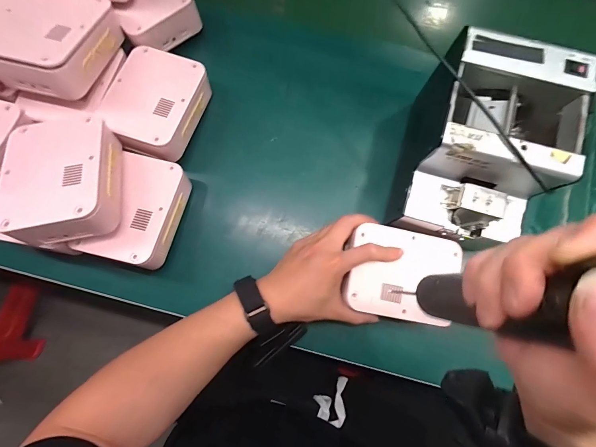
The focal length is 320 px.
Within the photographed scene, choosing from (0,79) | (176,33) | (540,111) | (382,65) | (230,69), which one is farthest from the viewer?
(382,65)

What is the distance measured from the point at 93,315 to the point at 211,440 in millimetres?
1003

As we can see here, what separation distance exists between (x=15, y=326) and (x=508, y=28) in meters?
1.55

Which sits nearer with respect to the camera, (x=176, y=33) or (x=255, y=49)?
(x=176, y=33)

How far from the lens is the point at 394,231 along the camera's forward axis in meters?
0.36

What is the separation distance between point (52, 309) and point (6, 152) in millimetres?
901

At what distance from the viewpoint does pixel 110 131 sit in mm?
358

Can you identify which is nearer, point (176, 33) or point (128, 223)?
point (128, 223)

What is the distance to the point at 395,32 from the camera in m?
0.59

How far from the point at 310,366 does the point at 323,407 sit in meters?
0.05

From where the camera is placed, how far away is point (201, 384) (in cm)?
34.2

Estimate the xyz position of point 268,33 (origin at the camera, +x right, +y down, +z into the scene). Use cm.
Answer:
(-4.5, -29.5, 49.1)

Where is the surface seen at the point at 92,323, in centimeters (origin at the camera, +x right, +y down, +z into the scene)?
(-76.2, 37.1, 117.5)

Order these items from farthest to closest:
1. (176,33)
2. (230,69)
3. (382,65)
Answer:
(382,65) > (230,69) > (176,33)

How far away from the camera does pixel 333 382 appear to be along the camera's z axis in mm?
474

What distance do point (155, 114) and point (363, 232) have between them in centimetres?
28.2

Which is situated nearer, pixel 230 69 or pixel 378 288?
pixel 378 288

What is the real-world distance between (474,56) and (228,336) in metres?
0.36

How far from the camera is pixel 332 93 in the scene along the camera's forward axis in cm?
45.8

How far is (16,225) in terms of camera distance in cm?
30.0

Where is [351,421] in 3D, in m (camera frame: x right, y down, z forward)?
(0.075, 0.276, 0.441)

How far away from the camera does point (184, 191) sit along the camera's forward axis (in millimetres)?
396

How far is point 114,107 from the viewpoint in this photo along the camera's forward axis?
37.7 centimetres
